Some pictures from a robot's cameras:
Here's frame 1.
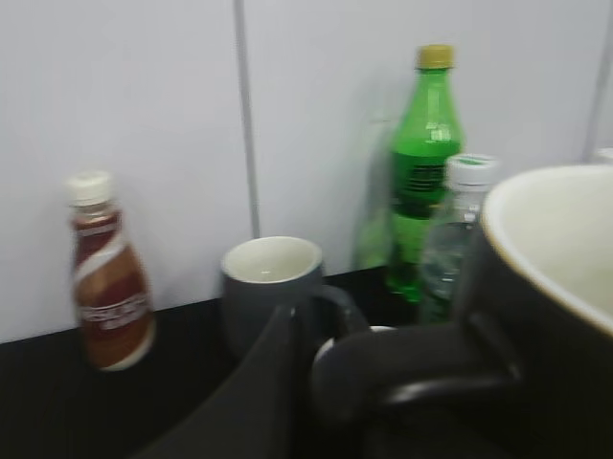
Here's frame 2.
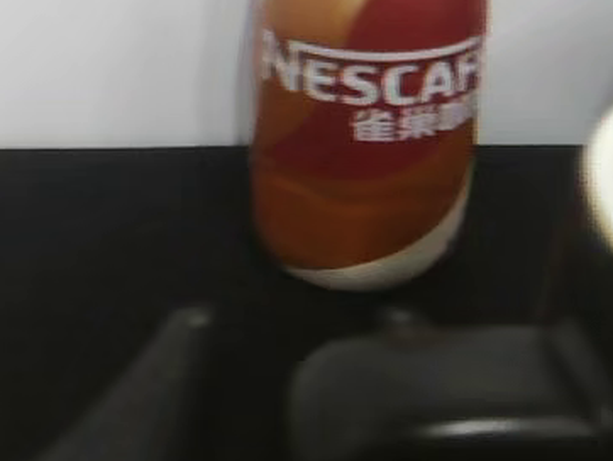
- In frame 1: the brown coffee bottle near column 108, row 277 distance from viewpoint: 36.1 cm.
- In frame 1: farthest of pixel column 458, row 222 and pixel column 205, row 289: Pixel column 205, row 289.
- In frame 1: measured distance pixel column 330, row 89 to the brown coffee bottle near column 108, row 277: 24.8 cm.
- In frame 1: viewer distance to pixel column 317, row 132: 44.4 cm.
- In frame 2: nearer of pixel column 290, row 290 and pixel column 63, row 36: Pixel column 290, row 290.
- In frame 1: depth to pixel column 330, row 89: 43.2 cm.
